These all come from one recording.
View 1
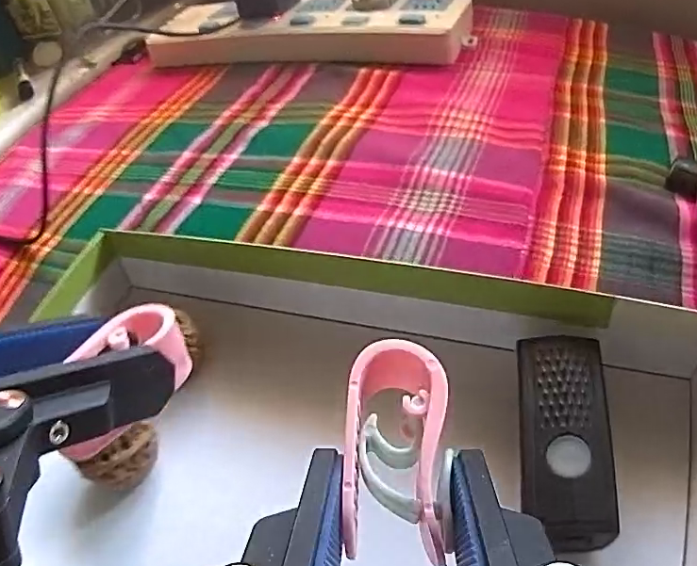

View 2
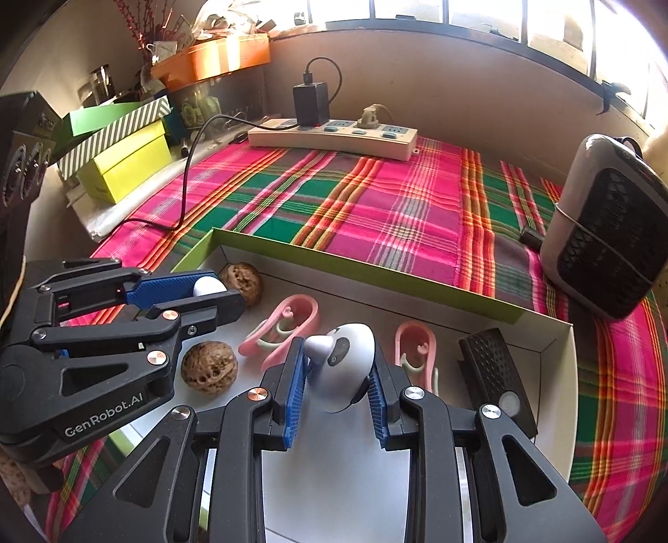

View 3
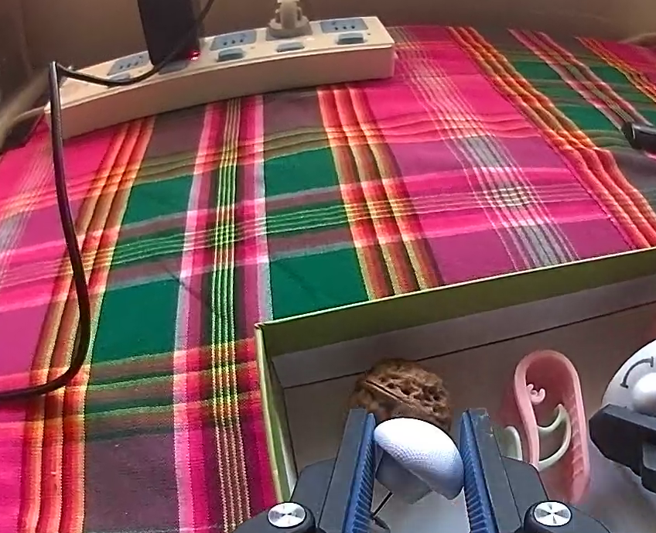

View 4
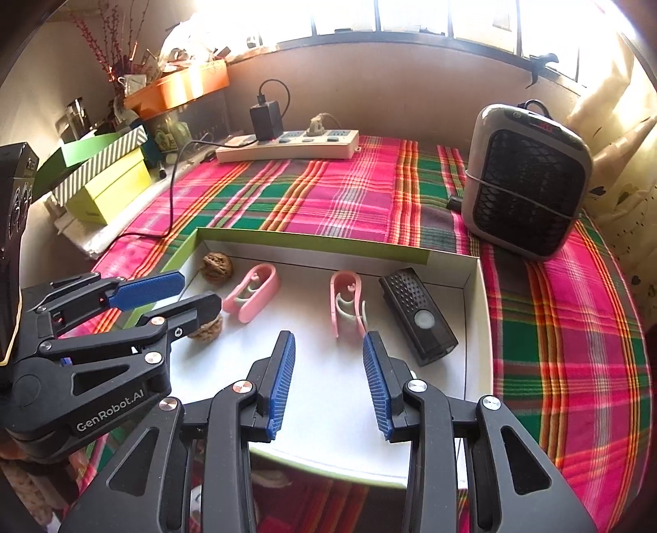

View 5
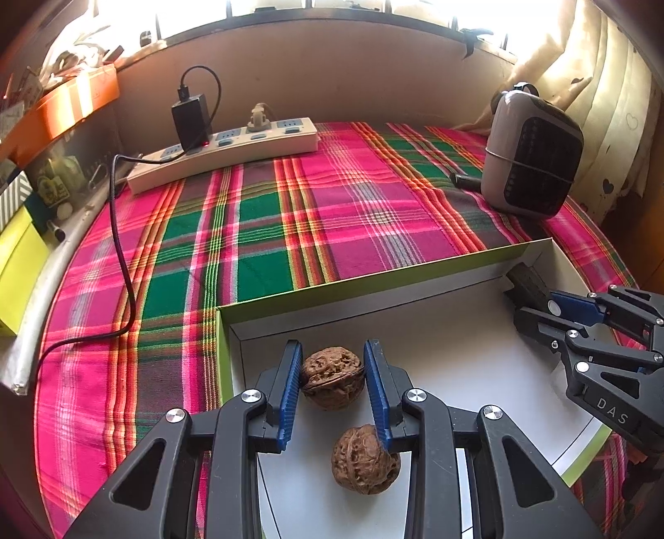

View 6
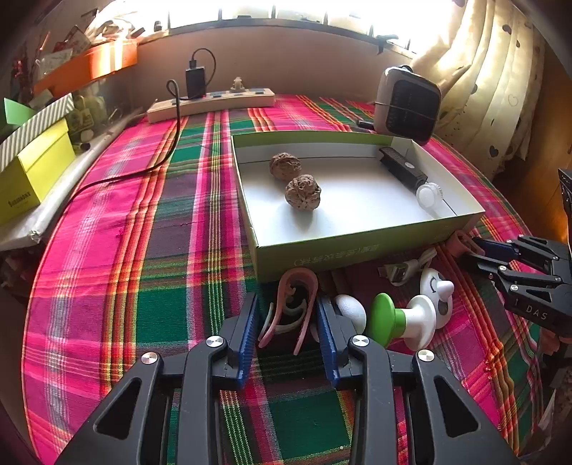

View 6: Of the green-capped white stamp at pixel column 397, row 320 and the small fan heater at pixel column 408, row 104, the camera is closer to the green-capped white stamp.
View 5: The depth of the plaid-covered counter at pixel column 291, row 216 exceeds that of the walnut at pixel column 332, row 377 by 4 in.
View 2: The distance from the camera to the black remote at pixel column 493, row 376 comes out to 4 in.
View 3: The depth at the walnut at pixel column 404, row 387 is 5 in.
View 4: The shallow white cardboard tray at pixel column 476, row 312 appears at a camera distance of 6 in.
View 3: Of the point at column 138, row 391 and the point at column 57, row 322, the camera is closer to the point at column 138, row 391.
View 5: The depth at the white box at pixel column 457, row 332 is 5 in.
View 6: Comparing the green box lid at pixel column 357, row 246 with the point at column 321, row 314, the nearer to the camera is the point at column 321, row 314.
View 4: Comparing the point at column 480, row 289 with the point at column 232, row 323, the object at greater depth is the point at column 232, row 323.
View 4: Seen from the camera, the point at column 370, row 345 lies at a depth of 4 in.
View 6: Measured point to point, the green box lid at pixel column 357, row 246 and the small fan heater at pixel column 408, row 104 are 12 in apart.
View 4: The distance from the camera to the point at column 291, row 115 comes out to 20 in.
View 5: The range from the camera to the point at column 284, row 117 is 15 in.
